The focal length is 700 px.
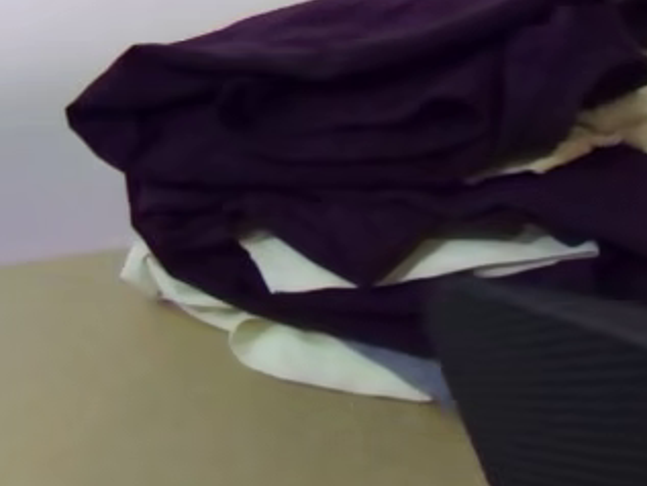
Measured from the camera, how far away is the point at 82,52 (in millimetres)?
585

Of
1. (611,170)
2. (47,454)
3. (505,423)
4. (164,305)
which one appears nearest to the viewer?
(505,423)

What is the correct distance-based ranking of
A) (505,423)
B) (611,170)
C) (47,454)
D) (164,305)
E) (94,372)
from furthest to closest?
1. (164,305)
2. (94,372)
3. (47,454)
4. (611,170)
5. (505,423)

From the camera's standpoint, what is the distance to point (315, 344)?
35.9 cm

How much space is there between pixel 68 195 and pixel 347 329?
0.392 meters

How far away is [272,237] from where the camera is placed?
1.153ft

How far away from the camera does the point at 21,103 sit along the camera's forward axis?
59.1cm

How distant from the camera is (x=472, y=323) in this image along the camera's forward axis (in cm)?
9.7

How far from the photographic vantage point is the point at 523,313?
0.273 ft

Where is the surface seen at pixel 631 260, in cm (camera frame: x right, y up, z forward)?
(12.4, -1.1, 26.4)

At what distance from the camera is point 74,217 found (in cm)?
63.7

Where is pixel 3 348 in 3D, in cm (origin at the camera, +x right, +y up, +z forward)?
(-19.8, -7.3, 40.9)

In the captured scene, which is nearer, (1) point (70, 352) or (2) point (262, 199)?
(2) point (262, 199)

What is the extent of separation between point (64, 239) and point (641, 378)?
2.107 ft

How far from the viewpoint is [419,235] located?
11.99 inches

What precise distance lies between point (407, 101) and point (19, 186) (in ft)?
1.513

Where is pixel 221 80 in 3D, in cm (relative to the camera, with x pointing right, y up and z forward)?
(-5.1, 8.2, 34.4)

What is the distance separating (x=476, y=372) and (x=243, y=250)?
0.279 metres

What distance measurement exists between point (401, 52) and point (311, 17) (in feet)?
0.344

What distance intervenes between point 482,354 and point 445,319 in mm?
12

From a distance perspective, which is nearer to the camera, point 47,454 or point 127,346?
point 47,454

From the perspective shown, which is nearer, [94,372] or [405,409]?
[405,409]

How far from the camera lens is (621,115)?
0.267m
